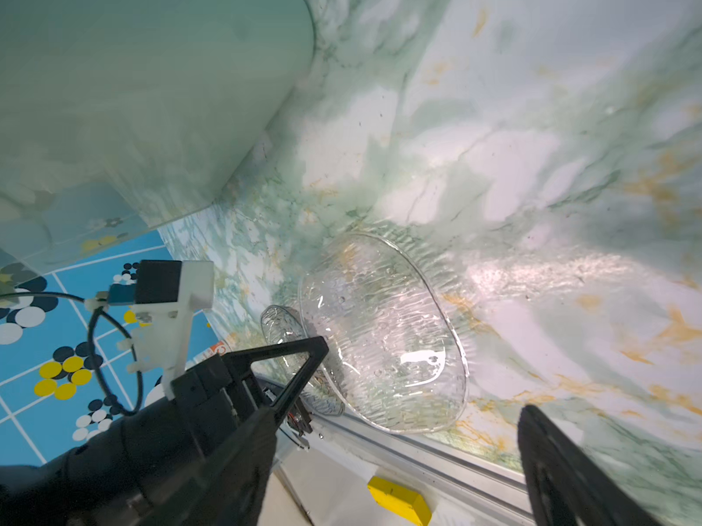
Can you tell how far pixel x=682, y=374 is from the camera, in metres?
~0.105 m
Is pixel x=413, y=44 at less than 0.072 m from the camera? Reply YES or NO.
NO
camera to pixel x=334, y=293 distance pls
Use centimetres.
~27.4 cm
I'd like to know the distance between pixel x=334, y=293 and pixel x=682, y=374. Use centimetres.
~22.7 cm
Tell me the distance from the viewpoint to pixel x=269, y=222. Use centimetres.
~31.4 cm
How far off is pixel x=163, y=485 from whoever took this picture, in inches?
~7.5 in
